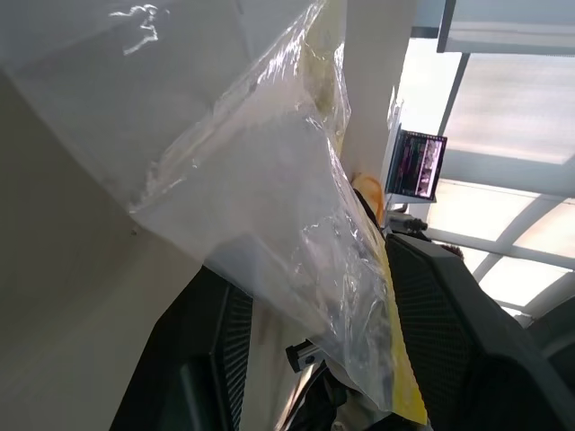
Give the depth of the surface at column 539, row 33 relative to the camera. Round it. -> Maybe 110 centimeters.
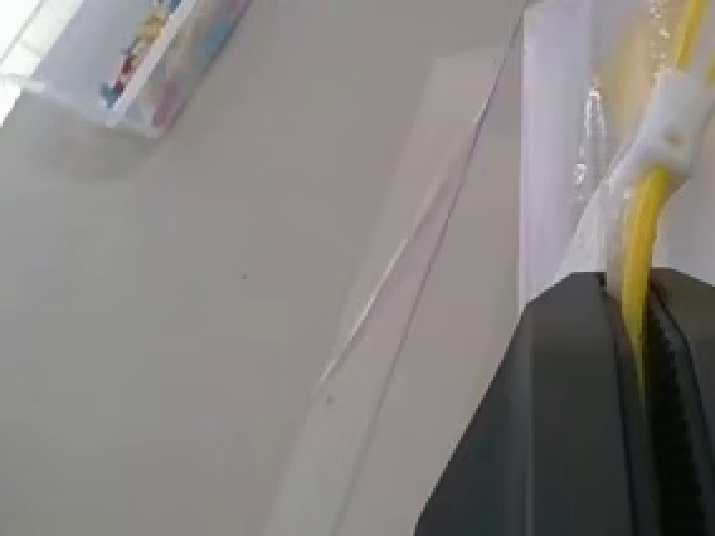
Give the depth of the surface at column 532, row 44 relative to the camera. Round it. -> Maybe 28 centimeters.
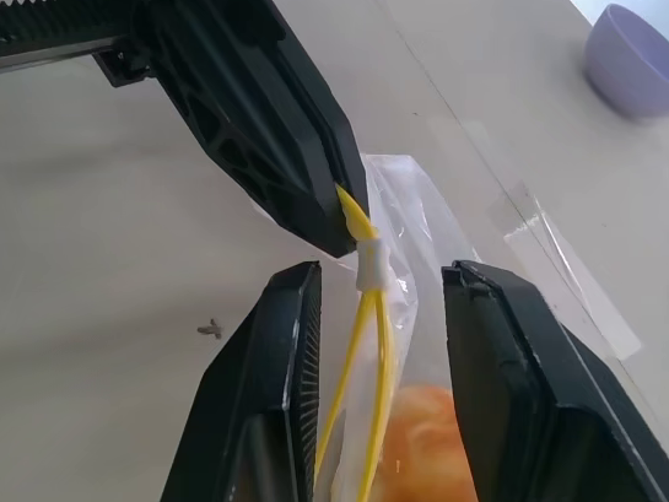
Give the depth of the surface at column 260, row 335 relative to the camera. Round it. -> Maybe 7 centimeters.
